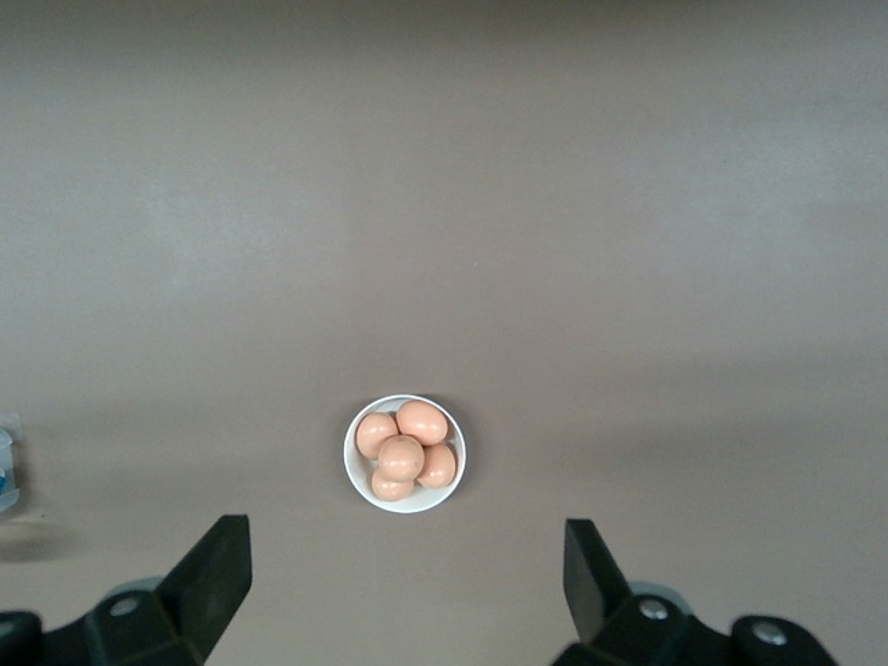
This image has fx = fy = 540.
> Report the depth value at the bowl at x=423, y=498. Measure in cm. Number only.
53.1
> In the direction the gripper is pointing, how far off is the egg at x=421, y=419? Measure in cm. Number only.
34.2
